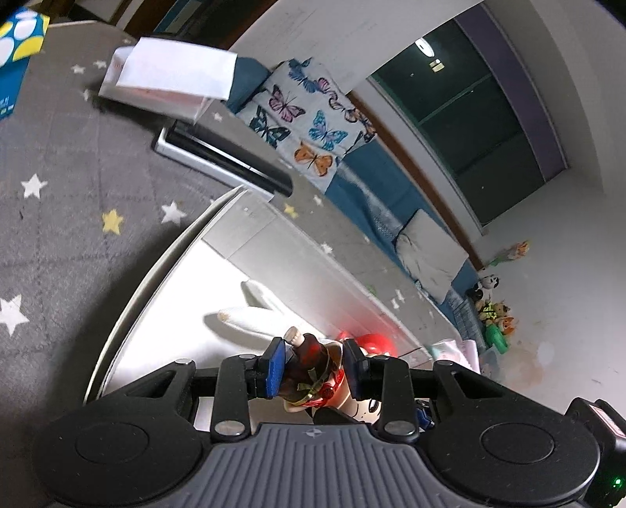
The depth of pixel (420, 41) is 5.7 feet.
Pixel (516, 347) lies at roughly 6.2 feet from the camera.
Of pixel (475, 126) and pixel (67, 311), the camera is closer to pixel (67, 311).
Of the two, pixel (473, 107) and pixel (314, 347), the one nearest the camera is pixel (314, 347).
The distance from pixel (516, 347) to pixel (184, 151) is 8.2 feet.
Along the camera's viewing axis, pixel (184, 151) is 0.9 feet out.
